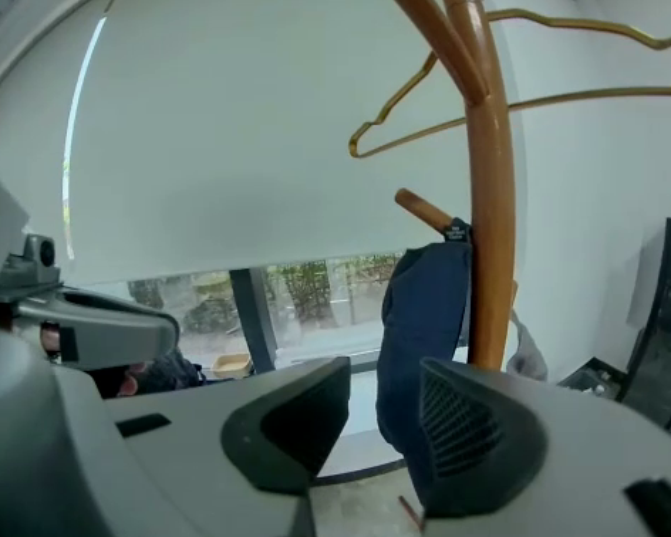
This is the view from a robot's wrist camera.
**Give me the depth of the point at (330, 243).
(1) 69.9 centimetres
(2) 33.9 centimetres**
(1)

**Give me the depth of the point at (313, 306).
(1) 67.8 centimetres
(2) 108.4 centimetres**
(2)

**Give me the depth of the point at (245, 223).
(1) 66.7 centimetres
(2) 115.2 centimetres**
(1)

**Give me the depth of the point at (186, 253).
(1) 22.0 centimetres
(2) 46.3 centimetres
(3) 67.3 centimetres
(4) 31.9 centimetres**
(3)

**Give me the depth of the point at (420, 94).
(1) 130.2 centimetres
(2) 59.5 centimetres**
(2)

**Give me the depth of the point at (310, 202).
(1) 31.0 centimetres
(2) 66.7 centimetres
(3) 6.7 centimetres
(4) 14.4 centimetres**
(2)

